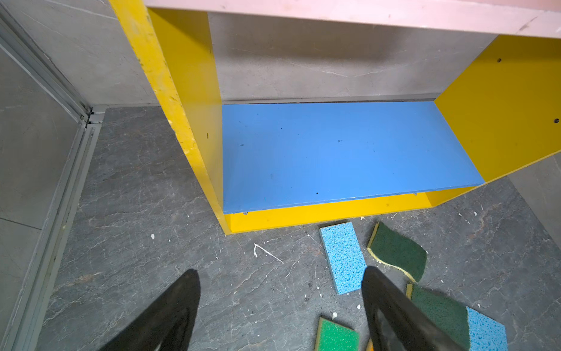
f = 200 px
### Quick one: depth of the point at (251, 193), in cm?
about 31.9 centimetres

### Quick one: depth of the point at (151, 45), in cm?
about 8.7 centimetres

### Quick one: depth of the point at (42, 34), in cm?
about 39.5 centimetres

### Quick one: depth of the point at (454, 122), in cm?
about 42.9 centimetres

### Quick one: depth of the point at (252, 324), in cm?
about 36.9 centimetres

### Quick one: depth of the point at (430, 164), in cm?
about 38.8 centimetres

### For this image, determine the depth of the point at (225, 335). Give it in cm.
about 35.8 centimetres

